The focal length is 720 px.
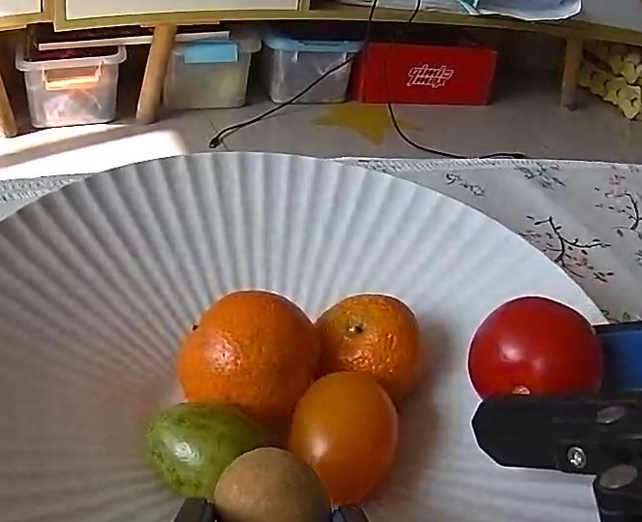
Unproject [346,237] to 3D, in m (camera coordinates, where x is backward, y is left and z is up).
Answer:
(-0.266, -0.009, 0.009)

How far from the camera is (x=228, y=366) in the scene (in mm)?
191

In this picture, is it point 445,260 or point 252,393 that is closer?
point 252,393

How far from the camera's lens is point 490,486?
18.7 centimetres

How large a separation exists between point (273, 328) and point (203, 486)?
0.157ft

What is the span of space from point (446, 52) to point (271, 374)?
120.8cm

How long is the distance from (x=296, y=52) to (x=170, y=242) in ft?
3.319

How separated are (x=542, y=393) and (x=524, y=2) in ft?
3.916

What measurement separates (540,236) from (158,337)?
0.213m

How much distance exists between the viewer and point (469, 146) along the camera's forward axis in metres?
1.232

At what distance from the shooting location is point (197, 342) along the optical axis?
0.645ft

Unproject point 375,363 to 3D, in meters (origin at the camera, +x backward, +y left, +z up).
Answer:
(-0.208, -0.016, -0.030)

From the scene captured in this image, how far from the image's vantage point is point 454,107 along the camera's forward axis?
1.360 meters

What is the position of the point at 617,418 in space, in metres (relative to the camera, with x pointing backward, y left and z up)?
(-0.132, -0.059, -0.030)

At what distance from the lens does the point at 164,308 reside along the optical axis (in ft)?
0.773

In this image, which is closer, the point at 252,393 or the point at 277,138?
the point at 252,393

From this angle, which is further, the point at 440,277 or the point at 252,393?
the point at 440,277

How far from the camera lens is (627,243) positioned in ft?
1.206

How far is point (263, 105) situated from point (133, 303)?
1.055m

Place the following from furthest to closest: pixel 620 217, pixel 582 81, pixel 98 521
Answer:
pixel 582 81 > pixel 620 217 > pixel 98 521

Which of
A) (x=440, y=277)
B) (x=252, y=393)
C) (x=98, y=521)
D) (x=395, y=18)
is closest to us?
(x=98, y=521)

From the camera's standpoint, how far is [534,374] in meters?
0.170

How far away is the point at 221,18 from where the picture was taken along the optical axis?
106.4 centimetres
